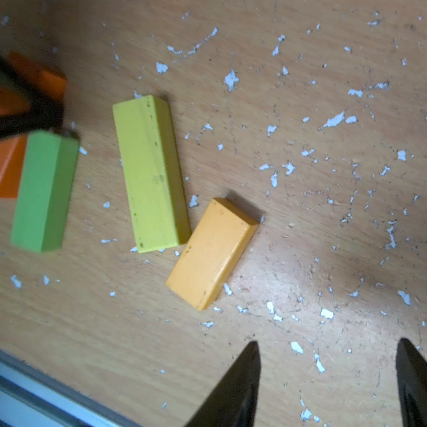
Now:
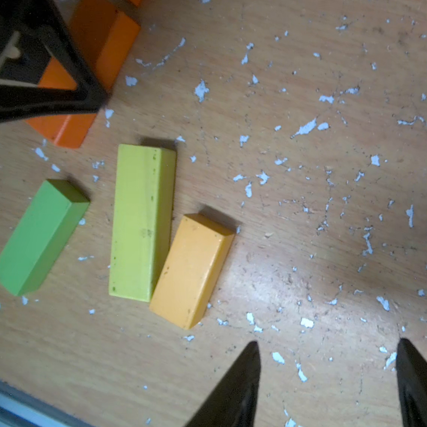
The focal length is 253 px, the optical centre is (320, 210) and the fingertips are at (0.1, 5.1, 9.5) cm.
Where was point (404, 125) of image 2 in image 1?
out of view
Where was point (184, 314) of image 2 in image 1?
[200, 295]
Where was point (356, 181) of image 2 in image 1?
[382, 175]
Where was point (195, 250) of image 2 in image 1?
[219, 234]
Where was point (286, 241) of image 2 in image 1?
[309, 232]
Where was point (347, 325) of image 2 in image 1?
[367, 318]
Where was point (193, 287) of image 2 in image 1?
[212, 270]
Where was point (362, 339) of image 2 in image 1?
[382, 332]
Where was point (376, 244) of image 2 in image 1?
[399, 239]
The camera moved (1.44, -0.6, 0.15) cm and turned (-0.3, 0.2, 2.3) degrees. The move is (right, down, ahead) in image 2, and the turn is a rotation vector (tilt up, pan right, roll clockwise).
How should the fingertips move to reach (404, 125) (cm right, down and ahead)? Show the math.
In image 1: out of view, so can't triangulate
Depth: about 14.8 cm
Right of the camera: about 4.9 cm
Down from the camera: about -4.6 cm
From the fingertips = (right, down, depth) - fingertips = (4.9, -4.6, 14.8) - (0.1, 5.1, 9.5) = (4.8, -9.7, 5.3) cm
Is that point where the fingertips would close? no
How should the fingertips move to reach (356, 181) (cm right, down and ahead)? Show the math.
In image 1: (382, 175)
Lens distortion: small
Without the rotation = (382, 175) rotated by (0.3, -0.2, -2.3) degrees = (380, 171)
Shift in x = 380 - 356 = 24 px
Pixels from centre = 380 - 320 = 60 px
Depth = (focal length * move right - pixels from centre * move ahead) / shift = (253 * 1.44 - 60 * 0.15) / 24 = (364.32 - 9) / 24 = 355.32 / 24 = 14.8 cm
Right of the camera = (x - centre x) * depth / focal length = (356 - 320) * 14.8 / 253 = 2.1 cm
Down from the camera = (y - centre y) * depth / focal length = (181 - 210) * 14.8 / 253 = -1.7 cm
From the fingertips = (right, down, depth) - fingertips = (2.1, -1.7, 14.8) - (0.1, 5.1, 9.5) = (2.0, -6.8, 5.3) cm
Is that point where the fingertips would close? no
